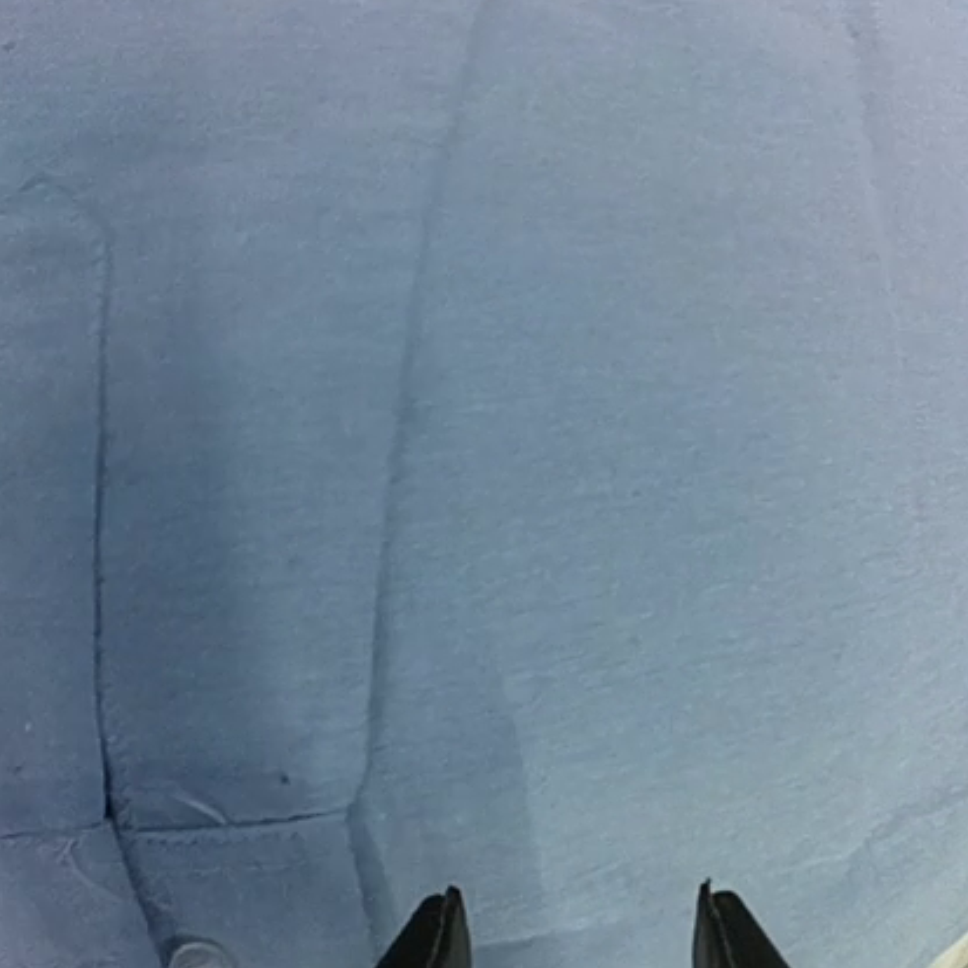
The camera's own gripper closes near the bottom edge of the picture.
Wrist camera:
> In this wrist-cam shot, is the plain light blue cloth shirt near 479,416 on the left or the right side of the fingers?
Left.
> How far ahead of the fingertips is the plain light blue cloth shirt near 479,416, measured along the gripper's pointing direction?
75 mm.
